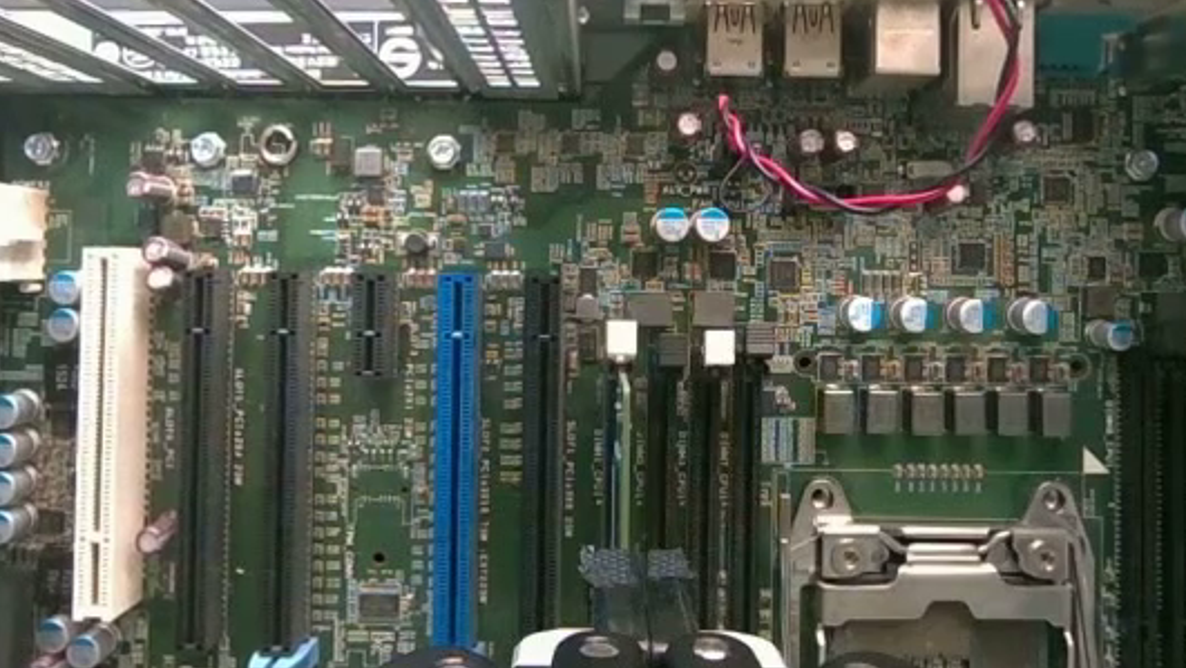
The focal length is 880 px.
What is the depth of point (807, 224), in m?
0.216
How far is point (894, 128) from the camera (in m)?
0.216
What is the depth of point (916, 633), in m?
0.209
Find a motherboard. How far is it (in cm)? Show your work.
Pixel: (447, 349)
Endpoints: (44, 416), (1163, 399)
Span in pixels = √((1163 − 44)² + (416 − 399)²) = 1119 px
Actual span ≈ 27.3 cm
Depth = focal length × actual span / span in pixels = 880 × 27.3 / 1119 = 21.5 cm
